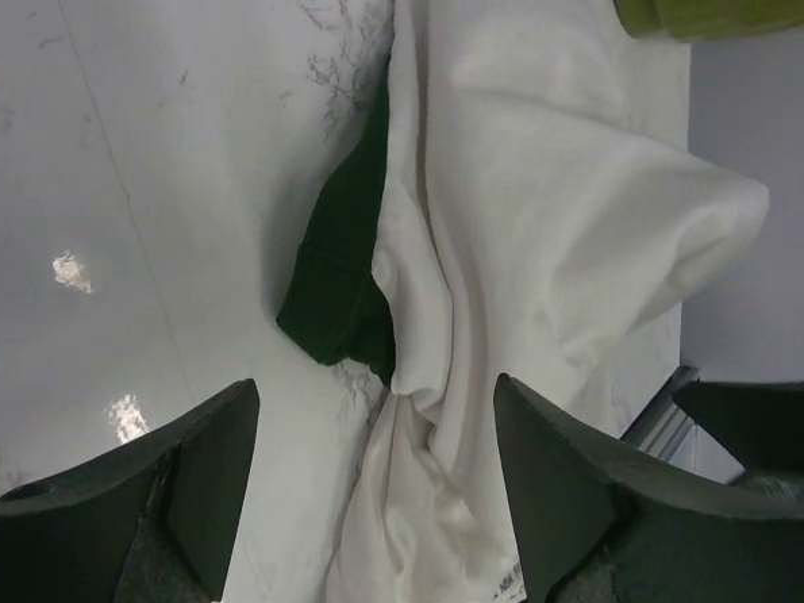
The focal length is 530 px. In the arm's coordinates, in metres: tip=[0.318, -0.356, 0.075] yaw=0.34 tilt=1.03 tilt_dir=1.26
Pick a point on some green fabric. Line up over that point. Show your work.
Green fabric: at (334, 314)
Going straight down, the gripper lands at: (254, 363)
Gap right in the image ≈ 0.020 m
Gap up in the image ≈ 0.017 m
Image right, in the arm's axes = (cos(yaw), sin(yaw)) = (cos(0.34), sin(0.34)) = (0.943, 0.333)
Image up, in the arm's axes = (-sin(yaw), cos(yaw)) = (-0.333, 0.943)
Move = gap right · image right + gap up · image up = 0.020 · (0.943, 0.333) + 0.017 · (-0.333, 0.943) = (0.013, 0.023) m
Target = tip + move = (0.318, -0.356) + (0.013, 0.023) = (0.331, -0.333) m
Distance to move = √(0.013² + 0.023²) = 0.026 m
Lined up to begin with (within 0.02 m)? 0.026 ≥ 0.02, so no
